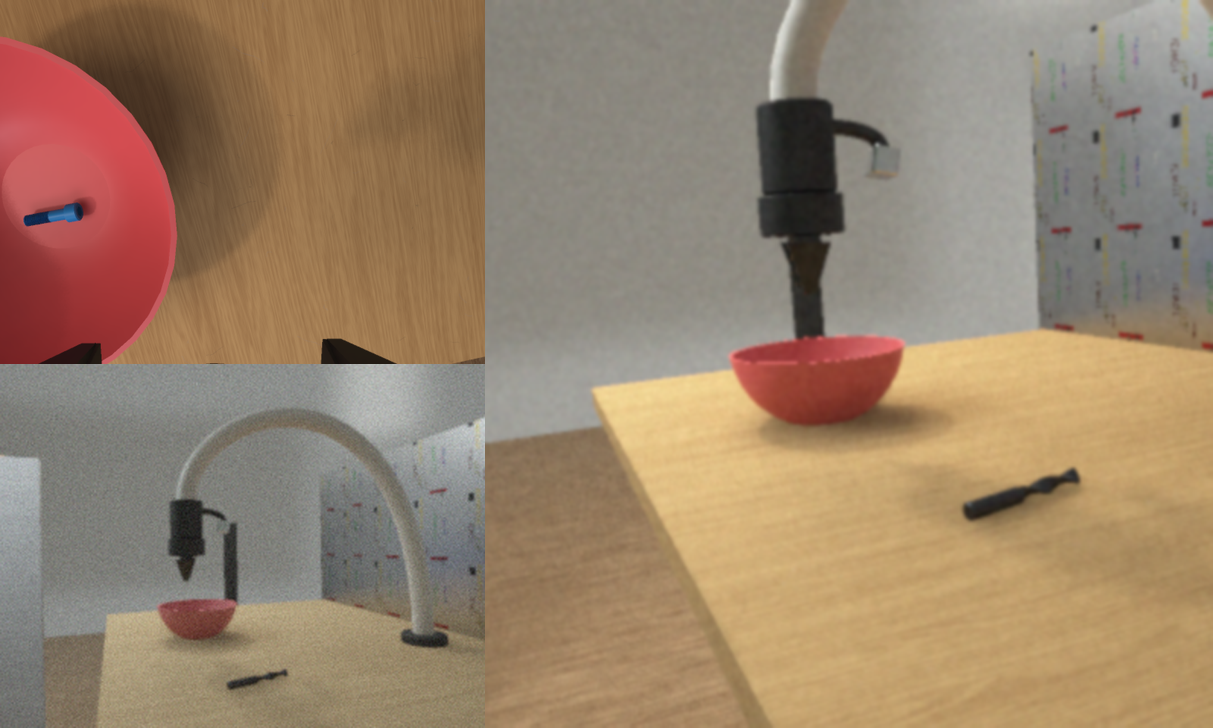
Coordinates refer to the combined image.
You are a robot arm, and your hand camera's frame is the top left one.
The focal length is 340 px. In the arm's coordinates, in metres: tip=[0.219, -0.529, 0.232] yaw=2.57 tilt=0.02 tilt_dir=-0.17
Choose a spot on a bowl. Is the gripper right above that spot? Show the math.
Bowl: pixel (7, 167)
Going straight down, the gripper lands at: (216, 217)
Gap right in the picture ≈ -0.142 m
Gap up in the picture ≈ 0.037 m
Picture right, in the arm's axes = (cos(yaw), sin(yaw)) = (cos(2.57), sin(2.57)) = (-0.841, 0.541)
Picture up, in the arm's axes = (-sin(yaw), cos(yaw)) = (-0.541, -0.841)
Move = gap right × picture right + gap up × picture up = -0.142 × (-0.841, 0.541) + 0.037 × (-0.541, -0.841) = (0.099, -0.108) m
New position = tip + move = (0.219, -0.529) + (0.099, -0.108) = (0.318, -0.637) m
Distance to move = √(0.099² + (-0.108)²) = 0.147 m
Lined up (within 0.02 m)? 0.147 ≥ 0.02, so no
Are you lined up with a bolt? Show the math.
Bolt: pixel (56, 215)
Going straight down, the gripper lands at: (216, 217)
Gap right in the picture ≈ -0.106 m
Gap up in the picture ≈ 0.006 m
Picture right, in the arm's axes = (cos(yaw), sin(yaw)) = (cos(2.57), sin(2.57)) = (-0.841, 0.541)
Picture up, in the arm's axes = (-sin(yaw), cos(yaw)) = (-0.541, -0.841)
Move = gap right × picture right + gap up × picture up = -0.106 × (-0.841, 0.541) + 0.006 × (-0.541, -0.841) = (0.086, -0.062) m
New position = tip + move = (0.219, -0.529) + (0.086, -0.062) = (0.305, -0.591) m
Distance to move = √(0.086² + (-0.062)²) = 0.106 m
Lined up (within 0.02 m)? 0.106 ≥ 0.02, so no
